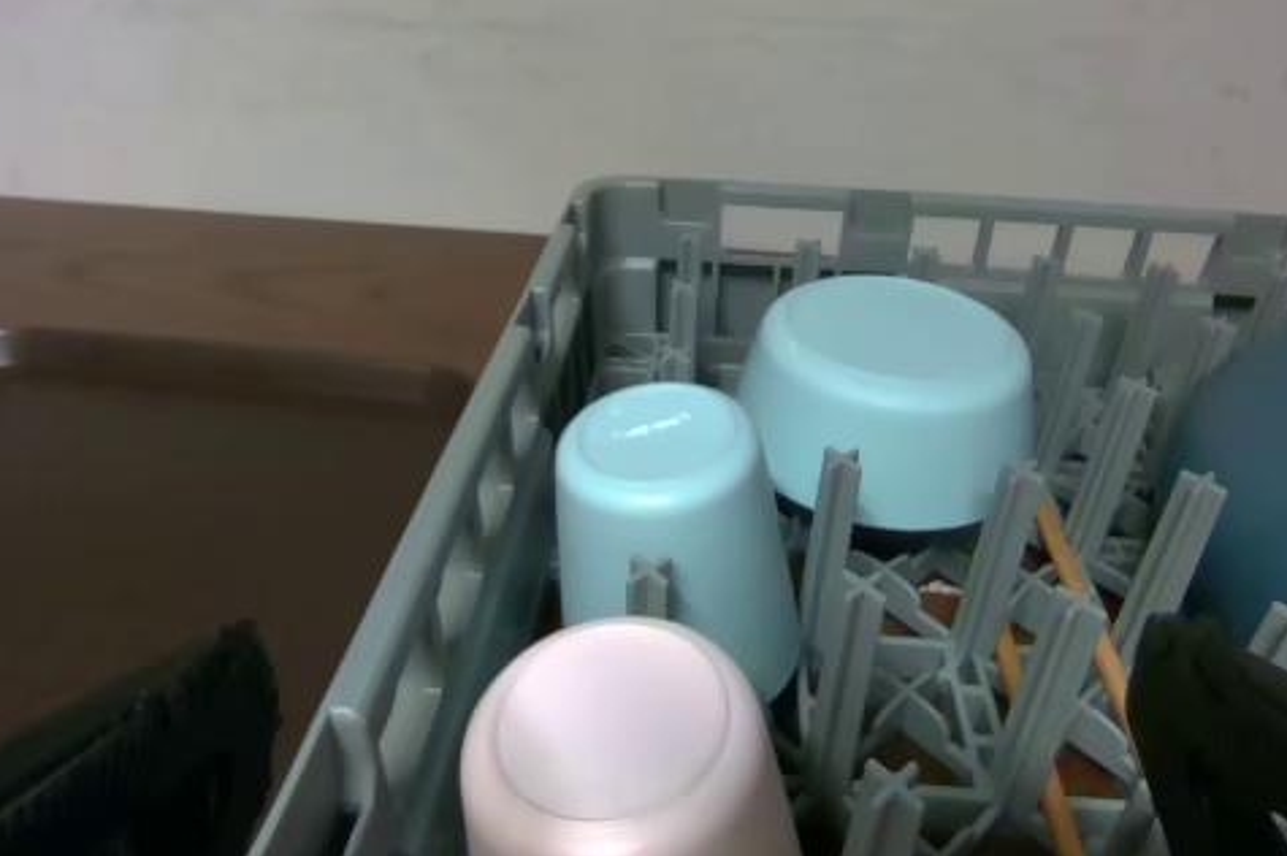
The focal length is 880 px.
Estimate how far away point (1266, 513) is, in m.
0.256
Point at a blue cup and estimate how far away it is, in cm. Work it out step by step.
Position in the image: (665, 472)
Edges: (558, 550), (780, 539)
Span in pixels = sqrt((780 - 558)**2 + (550 - 539)**2) = 222 px
True span ~ 6.1 cm
Depth = focal length * true span / span in pixels = 880 * 6.1 / 222 = 24.2 cm
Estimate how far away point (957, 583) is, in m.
0.326
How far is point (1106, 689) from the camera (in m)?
0.275
